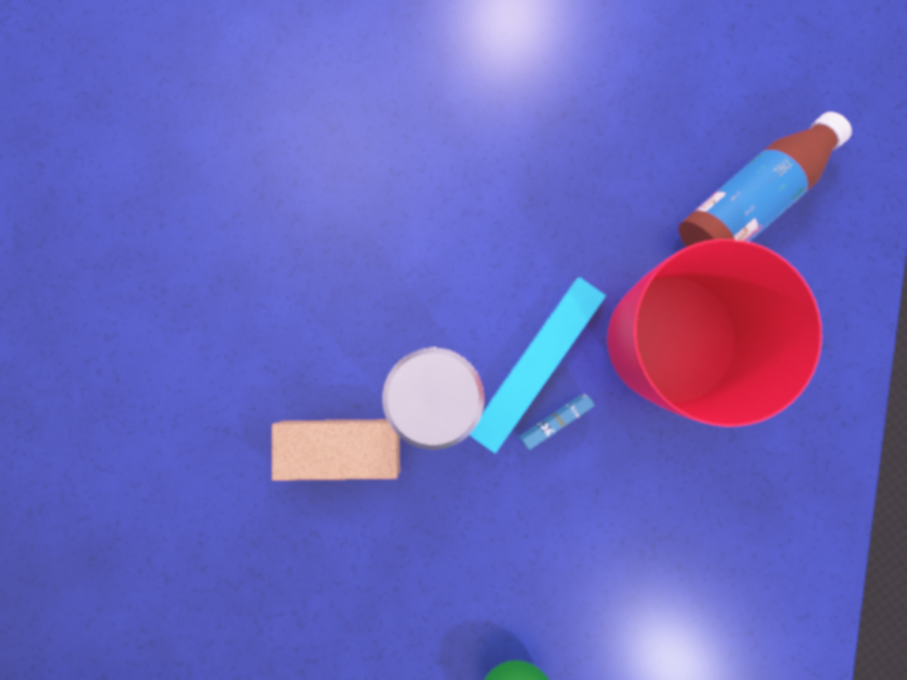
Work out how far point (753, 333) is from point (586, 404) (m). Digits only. 0.16
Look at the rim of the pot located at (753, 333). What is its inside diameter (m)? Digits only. 0.13
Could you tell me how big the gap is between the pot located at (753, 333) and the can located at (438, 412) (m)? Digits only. 0.11
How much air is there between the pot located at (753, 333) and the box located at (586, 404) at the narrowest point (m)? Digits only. 0.03
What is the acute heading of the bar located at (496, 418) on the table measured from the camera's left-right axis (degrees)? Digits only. 55
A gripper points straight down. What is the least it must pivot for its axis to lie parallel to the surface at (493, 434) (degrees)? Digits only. 90
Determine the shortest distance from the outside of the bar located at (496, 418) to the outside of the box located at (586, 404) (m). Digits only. 0.01
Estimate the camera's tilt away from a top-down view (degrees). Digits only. 3
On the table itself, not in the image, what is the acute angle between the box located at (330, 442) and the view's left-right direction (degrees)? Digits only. 1
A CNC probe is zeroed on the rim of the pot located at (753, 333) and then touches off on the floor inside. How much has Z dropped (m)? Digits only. 0.11
